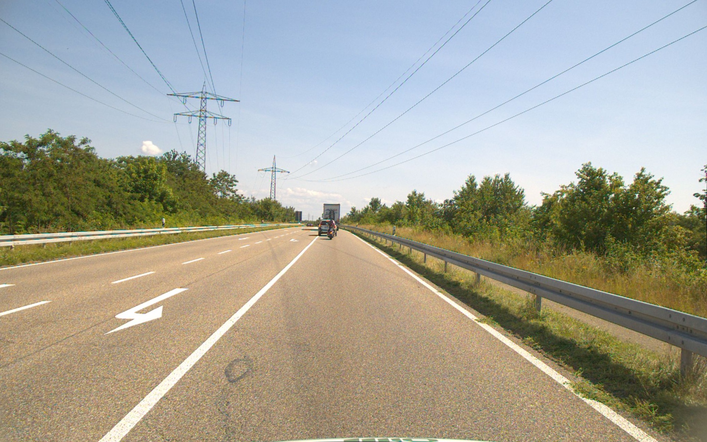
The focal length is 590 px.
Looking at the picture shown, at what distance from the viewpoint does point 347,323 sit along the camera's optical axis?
8.83 metres

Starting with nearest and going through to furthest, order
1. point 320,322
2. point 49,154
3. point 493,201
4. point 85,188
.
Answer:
point 320,322 < point 49,154 < point 85,188 < point 493,201

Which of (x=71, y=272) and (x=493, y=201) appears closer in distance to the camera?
(x=71, y=272)

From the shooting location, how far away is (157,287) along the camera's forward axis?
1288 cm

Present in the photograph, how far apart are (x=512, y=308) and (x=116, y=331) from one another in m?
6.18

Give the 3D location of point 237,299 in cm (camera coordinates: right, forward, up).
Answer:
(-229, 1119, -147)

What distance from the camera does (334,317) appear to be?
9.39 metres

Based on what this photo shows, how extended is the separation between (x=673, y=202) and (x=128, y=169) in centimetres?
4841

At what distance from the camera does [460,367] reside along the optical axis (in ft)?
20.8

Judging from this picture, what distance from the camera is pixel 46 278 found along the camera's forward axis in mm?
14158

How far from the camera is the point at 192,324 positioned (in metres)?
8.41

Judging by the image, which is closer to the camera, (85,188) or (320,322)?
(320,322)

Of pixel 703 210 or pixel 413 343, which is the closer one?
pixel 413 343

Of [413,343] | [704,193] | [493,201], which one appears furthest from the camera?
[493,201]

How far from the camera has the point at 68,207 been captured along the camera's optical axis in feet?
121

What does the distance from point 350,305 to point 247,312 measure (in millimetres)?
1984

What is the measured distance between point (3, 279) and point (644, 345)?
43.7ft

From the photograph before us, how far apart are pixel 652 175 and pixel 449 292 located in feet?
45.3

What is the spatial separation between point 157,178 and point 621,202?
41.1m

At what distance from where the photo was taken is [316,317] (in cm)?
920

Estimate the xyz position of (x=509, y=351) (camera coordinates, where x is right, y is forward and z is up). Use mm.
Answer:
(1842, 7280, -1560)

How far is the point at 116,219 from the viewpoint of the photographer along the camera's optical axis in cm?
4559

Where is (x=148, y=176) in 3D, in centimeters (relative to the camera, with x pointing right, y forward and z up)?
(-1848, 5217, 341)
